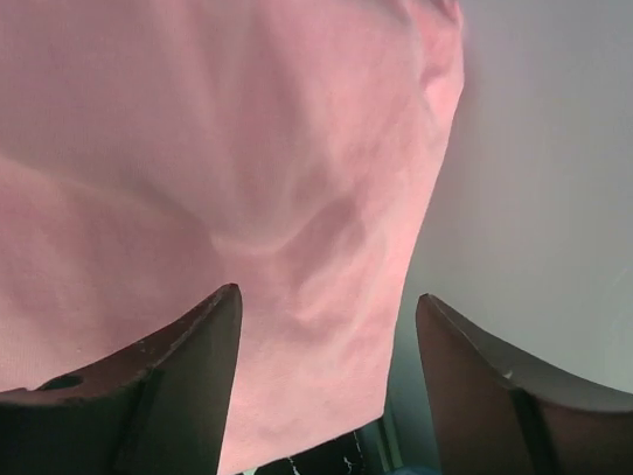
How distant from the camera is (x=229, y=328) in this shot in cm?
13.3

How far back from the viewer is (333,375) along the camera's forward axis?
203 millimetres

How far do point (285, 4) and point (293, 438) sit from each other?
0.17 metres

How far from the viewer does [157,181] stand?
5.39 inches

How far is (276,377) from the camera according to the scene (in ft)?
0.59

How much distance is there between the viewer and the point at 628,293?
0.15 metres

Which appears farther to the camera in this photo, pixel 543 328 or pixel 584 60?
pixel 543 328

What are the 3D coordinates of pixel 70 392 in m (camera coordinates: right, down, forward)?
(-0.037, 0.024, 0.070)

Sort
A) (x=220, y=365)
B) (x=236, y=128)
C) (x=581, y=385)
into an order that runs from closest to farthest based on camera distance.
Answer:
(x=581, y=385), (x=220, y=365), (x=236, y=128)

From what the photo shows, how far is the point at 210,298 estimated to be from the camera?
0.440 feet

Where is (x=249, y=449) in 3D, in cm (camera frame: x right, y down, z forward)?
(-2.8, 8.9, 19.0)

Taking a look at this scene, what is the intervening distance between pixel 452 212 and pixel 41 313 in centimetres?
15.9

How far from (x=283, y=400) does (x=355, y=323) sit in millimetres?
44

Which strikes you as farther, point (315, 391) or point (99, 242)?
point (315, 391)

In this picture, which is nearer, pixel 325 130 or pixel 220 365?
pixel 220 365

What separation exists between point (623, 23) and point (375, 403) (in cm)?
19.4

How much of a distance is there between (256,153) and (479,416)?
0.10 metres

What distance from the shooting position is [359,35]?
150mm

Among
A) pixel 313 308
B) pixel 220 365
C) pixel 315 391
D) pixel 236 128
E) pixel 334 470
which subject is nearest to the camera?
pixel 220 365

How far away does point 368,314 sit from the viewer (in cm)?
20.4

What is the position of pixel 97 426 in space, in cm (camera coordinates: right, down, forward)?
(-2.9, 2.5, 6.1)

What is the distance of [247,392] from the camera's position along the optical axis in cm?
17.5

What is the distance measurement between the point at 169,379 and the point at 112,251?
66 mm
